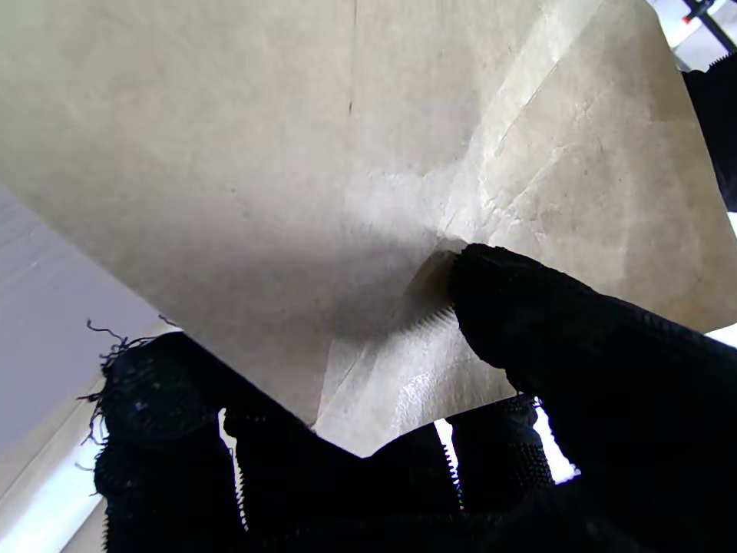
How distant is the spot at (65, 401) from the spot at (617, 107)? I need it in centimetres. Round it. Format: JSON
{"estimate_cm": 50}
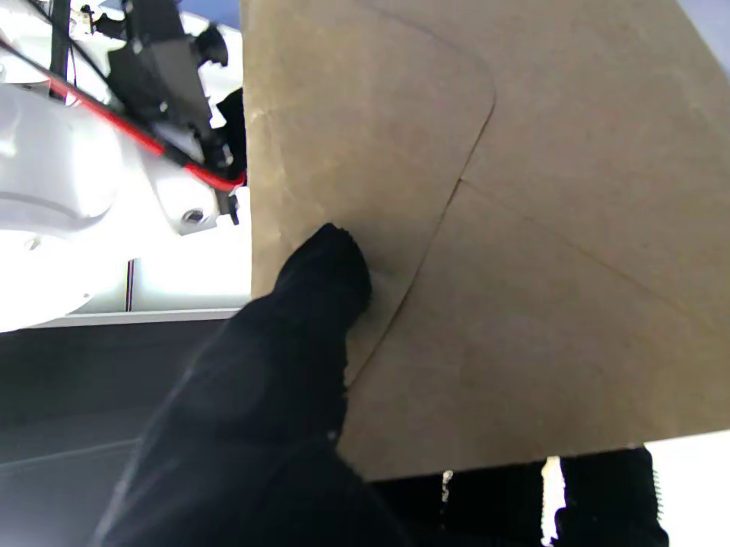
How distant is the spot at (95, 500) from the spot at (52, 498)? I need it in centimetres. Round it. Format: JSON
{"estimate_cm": 19}
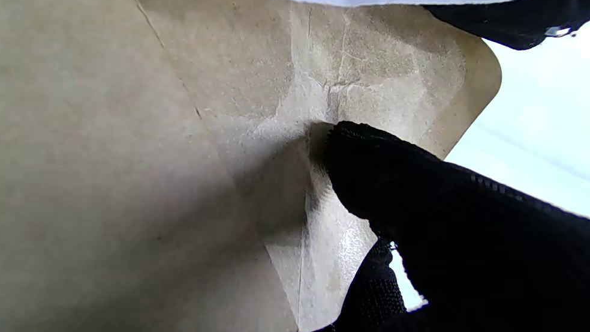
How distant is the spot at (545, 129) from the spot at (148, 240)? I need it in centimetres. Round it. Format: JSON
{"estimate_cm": 73}
